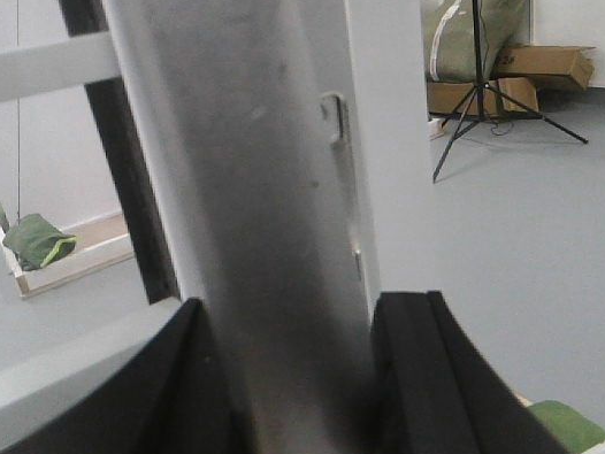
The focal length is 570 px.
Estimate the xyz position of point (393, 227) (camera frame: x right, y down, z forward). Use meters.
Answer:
(0.043, 0.000, 0.268)

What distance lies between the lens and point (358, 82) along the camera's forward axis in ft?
0.789

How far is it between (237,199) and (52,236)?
2.467 metres

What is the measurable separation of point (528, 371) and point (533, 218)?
848 mm

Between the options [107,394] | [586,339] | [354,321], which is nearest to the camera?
[107,394]

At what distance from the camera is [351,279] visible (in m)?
0.103

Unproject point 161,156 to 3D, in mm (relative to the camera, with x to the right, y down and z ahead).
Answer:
(-23, -11, 93)

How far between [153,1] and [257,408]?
0.218 feet

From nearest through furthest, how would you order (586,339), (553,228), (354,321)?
(354,321) → (586,339) → (553,228)

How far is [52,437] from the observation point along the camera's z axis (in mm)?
71

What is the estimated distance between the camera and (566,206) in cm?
214.6

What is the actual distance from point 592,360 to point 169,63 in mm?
1544

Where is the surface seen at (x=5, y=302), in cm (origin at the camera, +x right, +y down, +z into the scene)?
(-115.0, 29.1, 226.9)

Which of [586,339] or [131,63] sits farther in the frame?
[586,339]

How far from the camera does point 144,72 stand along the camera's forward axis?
8.9 cm

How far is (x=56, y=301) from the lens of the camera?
7.242 feet

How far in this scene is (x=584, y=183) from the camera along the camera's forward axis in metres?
2.298

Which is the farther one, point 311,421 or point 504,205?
point 504,205

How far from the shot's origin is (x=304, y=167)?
0.098 meters

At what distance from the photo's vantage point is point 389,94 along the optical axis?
0.248 metres

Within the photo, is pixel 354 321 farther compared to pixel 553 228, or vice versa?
pixel 553 228

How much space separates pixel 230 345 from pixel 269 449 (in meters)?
0.018

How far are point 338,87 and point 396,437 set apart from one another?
0.614 ft
